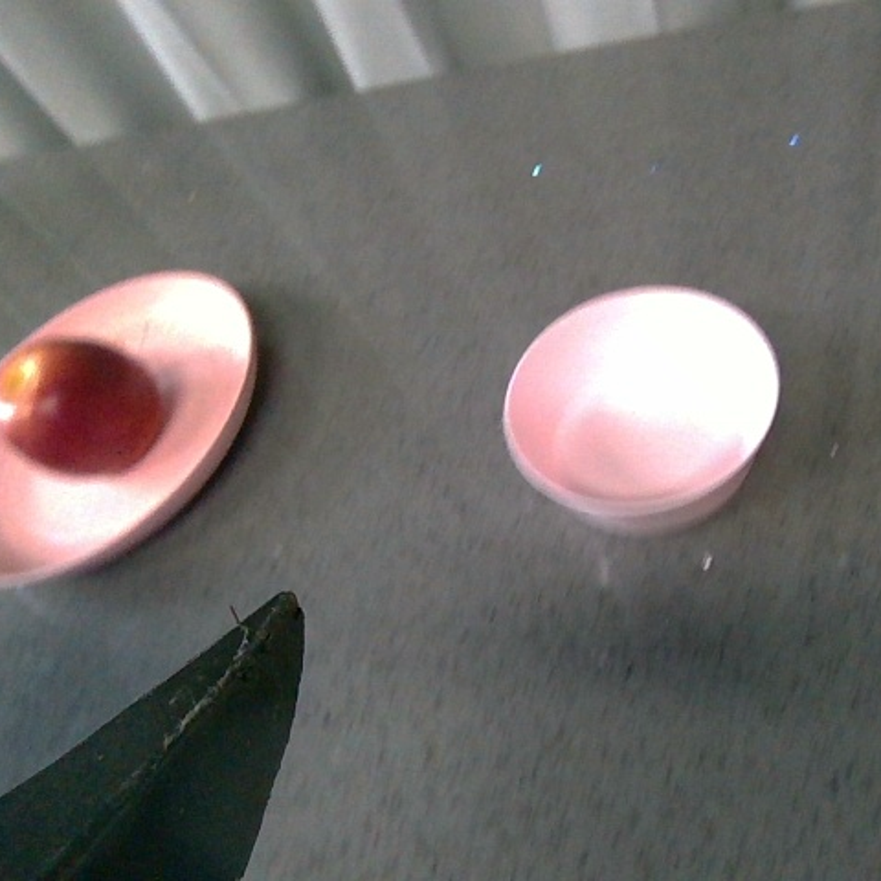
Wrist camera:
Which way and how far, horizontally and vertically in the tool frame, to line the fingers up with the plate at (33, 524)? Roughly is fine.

left by 12 inches, then down by 7 inches

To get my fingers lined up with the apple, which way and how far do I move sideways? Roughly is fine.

left by 10 inches

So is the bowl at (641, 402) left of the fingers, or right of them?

right

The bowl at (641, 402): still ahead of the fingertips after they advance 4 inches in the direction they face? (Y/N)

Y

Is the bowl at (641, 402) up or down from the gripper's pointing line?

down

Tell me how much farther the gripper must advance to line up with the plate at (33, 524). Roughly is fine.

11 inches

